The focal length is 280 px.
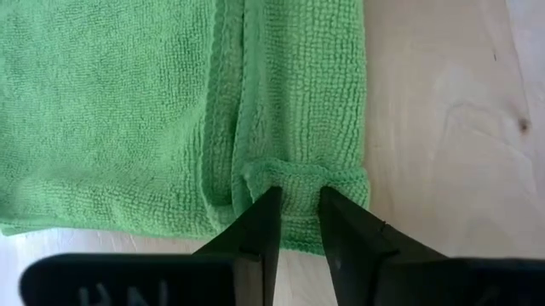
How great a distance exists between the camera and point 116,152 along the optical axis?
142 mm

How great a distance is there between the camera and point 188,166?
12.3cm

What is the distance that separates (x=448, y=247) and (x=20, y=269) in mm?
247

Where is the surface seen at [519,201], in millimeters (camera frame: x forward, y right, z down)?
(90, 81, 15)

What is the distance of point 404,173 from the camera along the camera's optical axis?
102mm

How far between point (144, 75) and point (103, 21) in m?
0.040

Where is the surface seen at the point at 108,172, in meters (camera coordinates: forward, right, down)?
(0.140, -0.085, 0.009)

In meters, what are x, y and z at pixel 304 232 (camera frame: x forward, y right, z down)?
(0.108, 0.012, 0.030)

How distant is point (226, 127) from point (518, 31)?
0.355 ft

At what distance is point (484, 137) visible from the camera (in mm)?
94

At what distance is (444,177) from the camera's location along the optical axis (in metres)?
0.098

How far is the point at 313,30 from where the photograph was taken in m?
0.102

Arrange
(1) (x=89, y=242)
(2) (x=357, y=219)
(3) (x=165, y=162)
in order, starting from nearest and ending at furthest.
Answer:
(2) (x=357, y=219) < (3) (x=165, y=162) < (1) (x=89, y=242)

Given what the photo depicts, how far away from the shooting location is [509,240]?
0.091m

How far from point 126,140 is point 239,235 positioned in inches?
4.07

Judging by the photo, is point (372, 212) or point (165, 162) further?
point (165, 162)

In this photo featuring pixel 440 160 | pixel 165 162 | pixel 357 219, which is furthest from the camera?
pixel 165 162

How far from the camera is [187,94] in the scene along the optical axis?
0.417ft

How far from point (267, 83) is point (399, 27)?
0.177ft

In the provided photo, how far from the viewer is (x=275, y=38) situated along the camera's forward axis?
108 millimetres

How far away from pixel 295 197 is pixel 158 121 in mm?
77

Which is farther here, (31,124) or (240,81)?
(31,124)

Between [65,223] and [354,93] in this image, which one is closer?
[354,93]
